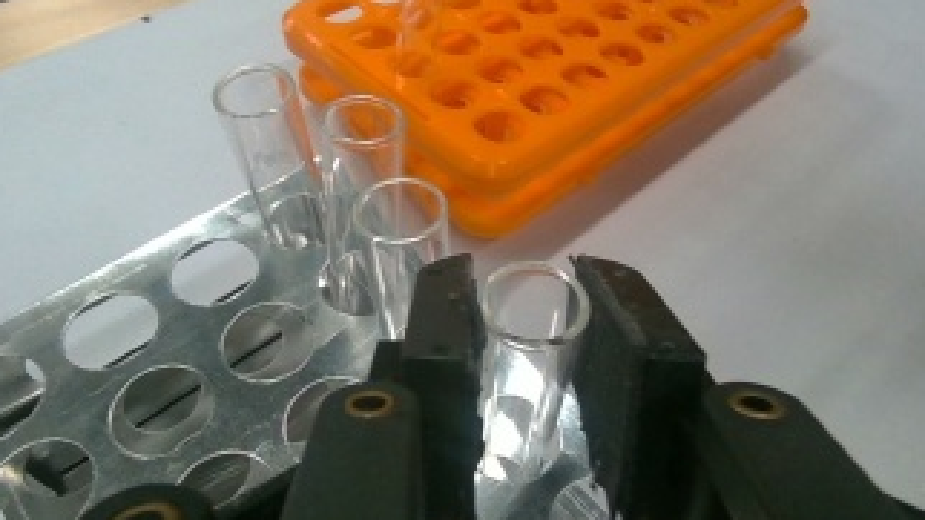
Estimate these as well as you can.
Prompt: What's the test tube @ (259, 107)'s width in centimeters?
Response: 1.2 centimetres.

